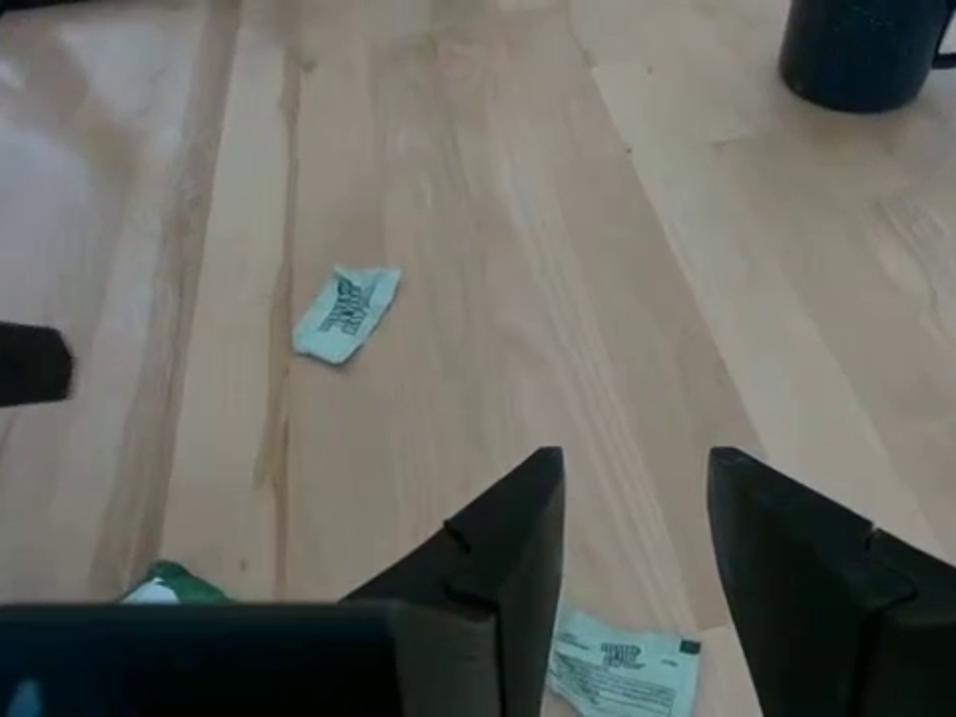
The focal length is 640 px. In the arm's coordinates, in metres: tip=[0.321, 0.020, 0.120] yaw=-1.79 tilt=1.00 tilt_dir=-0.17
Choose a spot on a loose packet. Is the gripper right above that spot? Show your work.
Loose packet: at (616, 668)
Where the gripper would land: (631, 649)
Offset right in the picture ≈ -0.006 m
Offset up in the picture ≈ -0.006 m
Picture right, in the arm's axes = (cos(yaw), sin(yaw)) = (cos(-1.79), sin(-1.79)) = (-0.217, -0.976)
Picture up, in the arm's axes = (-sin(yaw), cos(yaw)) = (0.976, -0.217)
Move = offset right × picture right + offset up × picture up = -0.006 × (-0.217, -0.976) + (-0.006) × (0.976, -0.217) = (-0.005, 0.007) m
Goal = tip + move = (0.321, 0.020) + (-0.005, 0.007) = (0.316, 0.027) m
Length of the move = √((-0.005)² + 0.007²) = 0.009 m
Lined up (within 0.02 m)? 0.009 < 0.02, so yes
